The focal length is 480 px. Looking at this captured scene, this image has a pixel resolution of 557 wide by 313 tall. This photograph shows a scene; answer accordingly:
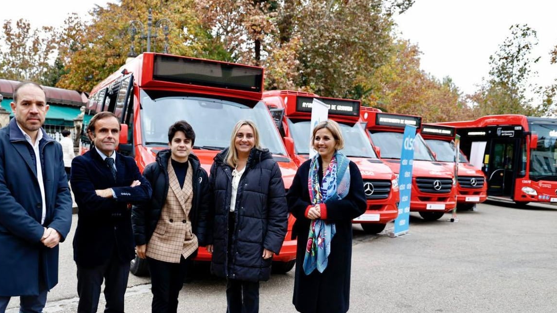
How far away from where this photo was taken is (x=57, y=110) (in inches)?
1232

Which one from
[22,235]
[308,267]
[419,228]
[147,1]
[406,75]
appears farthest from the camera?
[406,75]

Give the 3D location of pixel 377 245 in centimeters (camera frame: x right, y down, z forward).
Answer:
(181, 163, 878)

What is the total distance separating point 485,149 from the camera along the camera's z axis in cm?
1809

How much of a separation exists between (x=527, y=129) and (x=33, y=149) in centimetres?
1658

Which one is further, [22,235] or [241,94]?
[241,94]

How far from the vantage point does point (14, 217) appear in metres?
2.90

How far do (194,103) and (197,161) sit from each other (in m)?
2.43

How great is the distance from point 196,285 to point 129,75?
299 cm

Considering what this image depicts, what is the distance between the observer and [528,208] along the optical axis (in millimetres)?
17032

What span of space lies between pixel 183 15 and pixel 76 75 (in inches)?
358

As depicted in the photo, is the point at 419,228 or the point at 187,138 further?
the point at 419,228

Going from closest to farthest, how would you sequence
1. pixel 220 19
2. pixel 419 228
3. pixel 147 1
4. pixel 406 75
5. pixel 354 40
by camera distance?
pixel 419 228 → pixel 220 19 → pixel 354 40 → pixel 147 1 → pixel 406 75

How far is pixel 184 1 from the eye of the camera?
2613 cm

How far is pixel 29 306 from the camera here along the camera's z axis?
124 inches

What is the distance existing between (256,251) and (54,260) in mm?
1461

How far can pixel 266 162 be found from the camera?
13.1 feet

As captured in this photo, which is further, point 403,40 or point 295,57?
point 403,40

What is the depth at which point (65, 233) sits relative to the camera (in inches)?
125

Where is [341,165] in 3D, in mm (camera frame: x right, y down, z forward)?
(487, 73, 3713)

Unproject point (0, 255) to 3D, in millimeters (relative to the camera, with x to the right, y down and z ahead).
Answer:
(-1700, 604, 2940)

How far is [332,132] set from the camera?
12.2 feet

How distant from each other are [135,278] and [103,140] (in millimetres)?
2867
